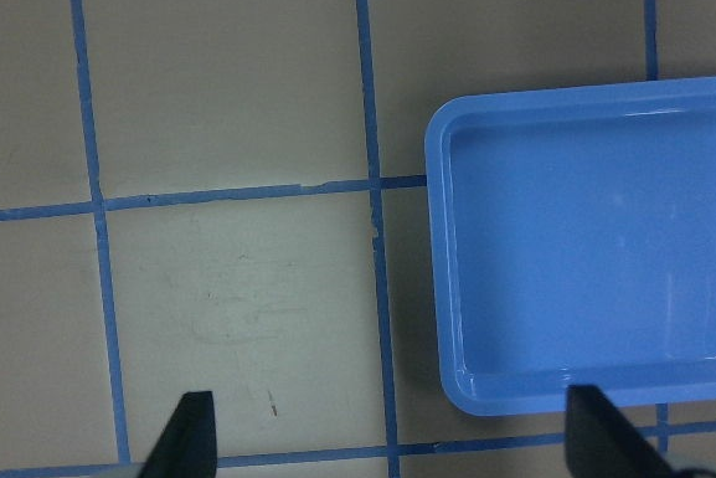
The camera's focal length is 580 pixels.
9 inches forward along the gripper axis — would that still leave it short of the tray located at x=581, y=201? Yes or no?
yes
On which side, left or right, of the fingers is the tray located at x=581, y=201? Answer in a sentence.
To line up with the tray located at x=581, y=201, the gripper must shift right.
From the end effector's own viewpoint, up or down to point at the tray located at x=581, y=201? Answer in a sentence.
In the camera picture, the jaws need to travel toward the tray located at x=581, y=201 by going up.
